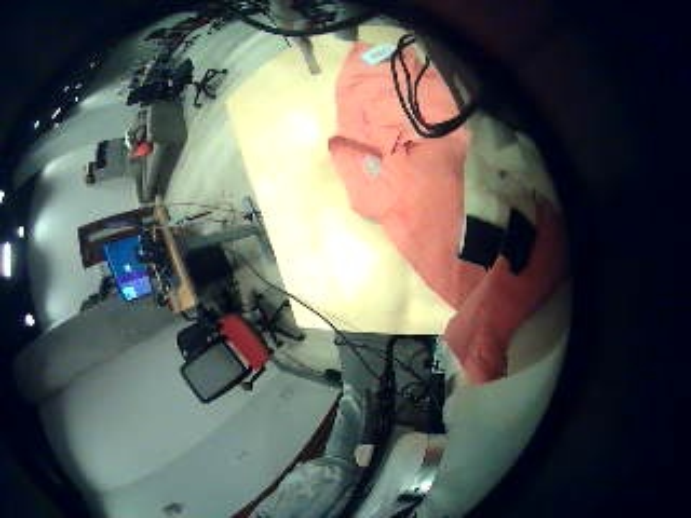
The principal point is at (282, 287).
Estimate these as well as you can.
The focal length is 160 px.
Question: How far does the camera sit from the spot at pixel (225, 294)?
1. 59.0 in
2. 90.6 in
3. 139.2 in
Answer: 2. 90.6 in

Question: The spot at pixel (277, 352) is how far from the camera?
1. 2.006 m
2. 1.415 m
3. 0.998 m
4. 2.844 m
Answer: 1. 2.006 m

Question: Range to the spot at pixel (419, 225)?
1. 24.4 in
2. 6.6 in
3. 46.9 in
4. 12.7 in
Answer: 2. 6.6 in

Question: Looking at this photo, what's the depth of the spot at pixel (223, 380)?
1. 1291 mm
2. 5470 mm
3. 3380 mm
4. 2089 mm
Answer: 1. 1291 mm

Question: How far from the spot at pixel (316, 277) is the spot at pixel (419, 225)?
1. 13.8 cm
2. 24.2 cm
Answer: 2. 24.2 cm

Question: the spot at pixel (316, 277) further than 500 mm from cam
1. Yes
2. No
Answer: 2. No

